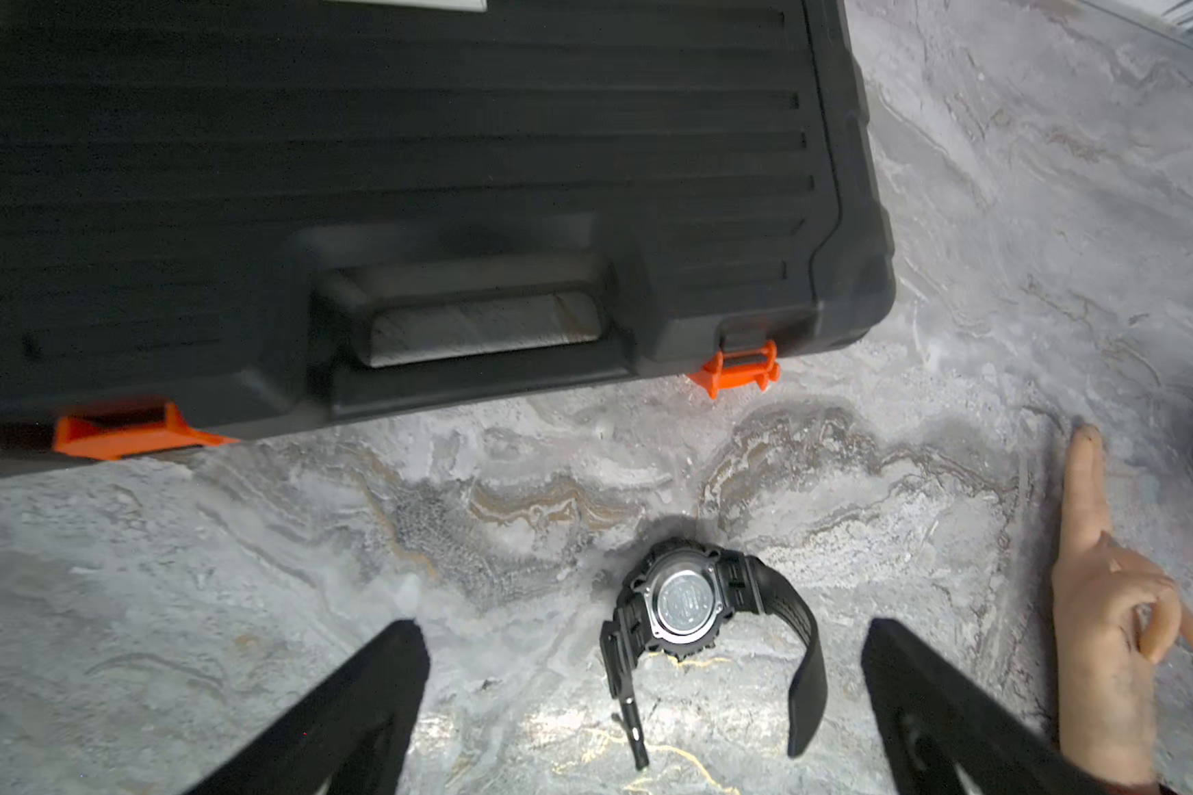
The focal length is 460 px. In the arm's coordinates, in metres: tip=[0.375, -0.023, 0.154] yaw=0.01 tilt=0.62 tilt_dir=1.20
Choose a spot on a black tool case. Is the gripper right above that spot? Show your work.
Black tool case: pixel (280, 178)
Going straight down, the gripper lands at: (574, 526)
Gap right in the picture ~ -0.103 m
Gap up in the picture ~ 0.120 m
Picture right, in the arm's axes = (cos(yaw), sin(yaw)) = (cos(0.01), sin(0.01)) = (1.000, 0.010)
Picture up, in the arm's axes = (-sin(yaw), cos(yaw)) = (-0.010, 1.000)
Move = gap right * picture right + gap up * picture up = -0.103 * (1.000, 0.010) + 0.120 * (-0.010, 1.000) = (-0.104, 0.119) m
Target = tip + move = (0.375, -0.023) + (-0.104, 0.119) = (0.271, 0.096) m
Distance to move = sqrt((-0.104)**2 + 0.119**2) = 0.158 m
Lined up (within 0.02 m)? 0.158 >= 0.02, so no
